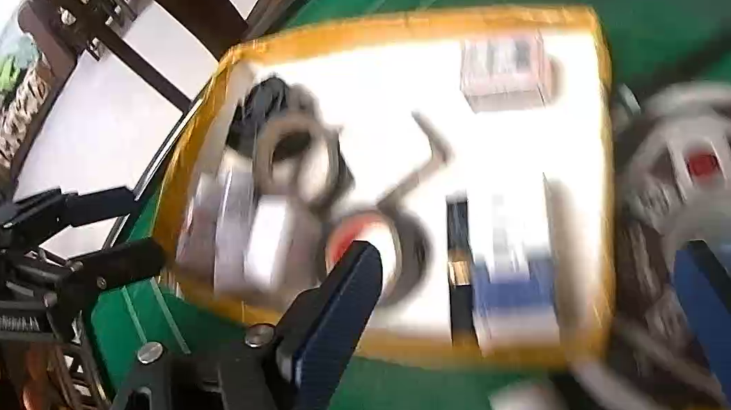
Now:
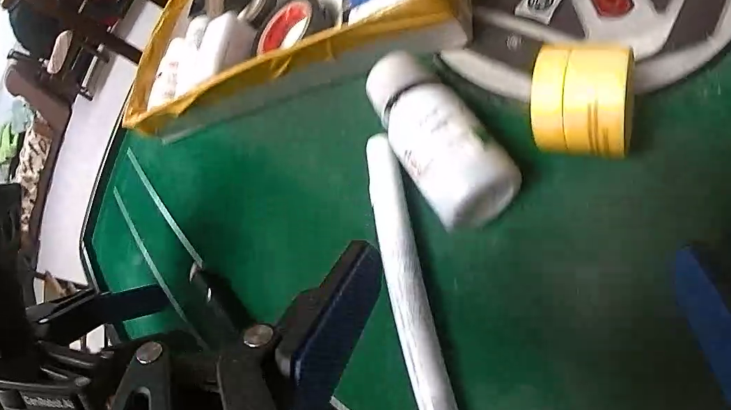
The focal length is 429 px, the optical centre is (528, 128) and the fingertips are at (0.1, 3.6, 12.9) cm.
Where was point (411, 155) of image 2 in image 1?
out of view
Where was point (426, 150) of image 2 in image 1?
out of view
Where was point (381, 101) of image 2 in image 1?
out of view
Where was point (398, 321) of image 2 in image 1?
out of view
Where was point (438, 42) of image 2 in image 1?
[570, 357]
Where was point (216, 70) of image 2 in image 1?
[276, 281]
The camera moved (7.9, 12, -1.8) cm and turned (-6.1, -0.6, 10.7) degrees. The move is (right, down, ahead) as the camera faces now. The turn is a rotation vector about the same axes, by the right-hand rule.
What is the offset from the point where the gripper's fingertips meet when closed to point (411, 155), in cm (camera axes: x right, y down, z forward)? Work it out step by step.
In image 1: out of view, so can't triangulate
Depth ≈ 15.5 cm
Right of the camera ≈ -4.4 cm
Down from the camera ≈ 1.0 cm
From the fingertips = (right, down, depth) − fingertips = (-4.4, 1.0, 15.5) − (0.1, 3.6, 12.9) = (-4.5, -2.6, 2.6) cm
Is that point where the fingertips would close? no
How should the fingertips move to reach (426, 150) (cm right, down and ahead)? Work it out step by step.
In image 1: out of view, so can't triangulate
Depth ≈ 15.2 cm
Right of the camera = (x − centre x) × depth / focal length = (426 − 528) × 15.2 / 429 = -3.6 cm
Down from the camera = (y − centre y) × depth / focal length = (150 − 128) × 15.2 / 429 = 0.8 cm
From the fingertips = (right, down, depth) − fingertips = (-3.6, 0.8, 15.2) − (0.1, 3.6, 12.9) = (-3.7, -2.8, 2.3) cm
Is that point where the fingertips would close? no
